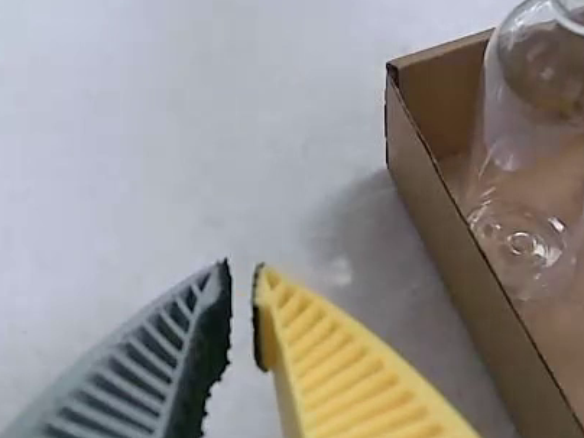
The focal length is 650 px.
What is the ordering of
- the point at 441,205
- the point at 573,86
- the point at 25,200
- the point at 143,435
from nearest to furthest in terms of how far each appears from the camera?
the point at 143,435, the point at 573,86, the point at 441,205, the point at 25,200

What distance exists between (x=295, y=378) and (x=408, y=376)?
1.8cm

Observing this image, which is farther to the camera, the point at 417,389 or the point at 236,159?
the point at 236,159

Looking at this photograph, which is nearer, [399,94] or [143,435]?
[143,435]

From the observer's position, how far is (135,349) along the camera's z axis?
0.106 metres

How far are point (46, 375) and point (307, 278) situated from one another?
8.9cm

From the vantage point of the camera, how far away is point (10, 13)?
12.72 inches

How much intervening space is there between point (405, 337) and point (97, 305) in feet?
0.338

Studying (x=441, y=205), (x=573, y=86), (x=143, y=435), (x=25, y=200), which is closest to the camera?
(x=143, y=435)

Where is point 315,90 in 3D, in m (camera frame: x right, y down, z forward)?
(0.010, -0.054, 0.271)

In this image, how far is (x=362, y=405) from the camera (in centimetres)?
9.9

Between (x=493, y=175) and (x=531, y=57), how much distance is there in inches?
3.43

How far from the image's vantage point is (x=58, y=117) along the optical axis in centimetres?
27.7

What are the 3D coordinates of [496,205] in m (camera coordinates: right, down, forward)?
(0.070, -0.005, 0.226)

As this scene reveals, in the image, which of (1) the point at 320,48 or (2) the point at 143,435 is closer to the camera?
(2) the point at 143,435

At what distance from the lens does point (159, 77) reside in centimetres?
28.5

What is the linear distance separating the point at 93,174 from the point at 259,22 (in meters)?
0.106

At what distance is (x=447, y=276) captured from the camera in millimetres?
208

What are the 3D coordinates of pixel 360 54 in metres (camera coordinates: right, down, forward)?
(0.030, -0.072, 0.281)

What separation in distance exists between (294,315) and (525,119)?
7.5 centimetres

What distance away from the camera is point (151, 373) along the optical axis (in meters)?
0.101

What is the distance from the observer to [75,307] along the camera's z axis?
224 millimetres

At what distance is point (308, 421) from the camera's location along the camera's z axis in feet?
0.319
